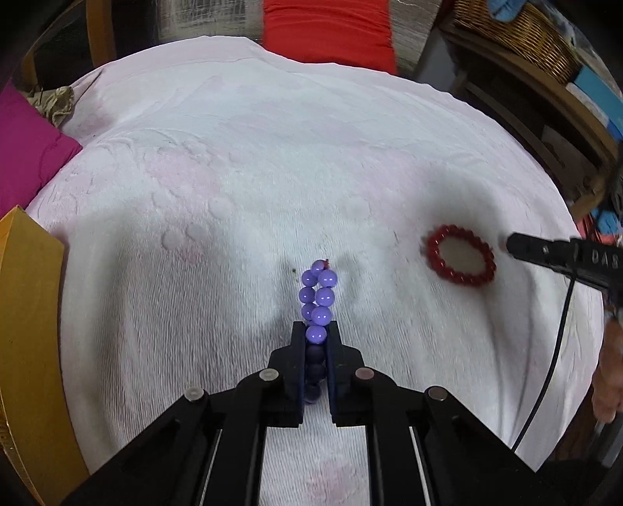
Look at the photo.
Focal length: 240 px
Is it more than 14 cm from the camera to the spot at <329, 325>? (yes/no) No.
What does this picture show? A black gripper holds a string of purple beads over a surface covered with a white cloth, with a red beaded bracelet lying nearby.
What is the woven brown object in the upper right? A wicker basket
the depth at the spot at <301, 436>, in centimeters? 9.8
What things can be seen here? Purple beads, red bracelet, white cloth, black grippers, cushions, wicker basket, yellow box
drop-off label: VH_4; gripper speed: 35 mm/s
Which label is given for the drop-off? The drop-off label is VH_4.
